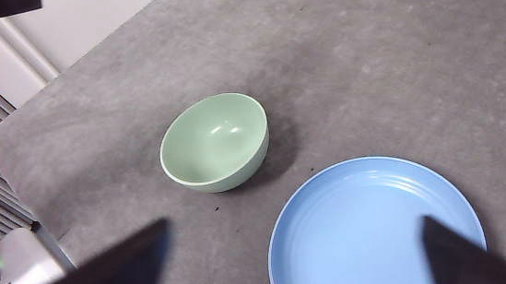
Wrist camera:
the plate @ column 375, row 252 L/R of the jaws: Right.
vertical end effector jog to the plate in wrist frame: 0.18 m down.
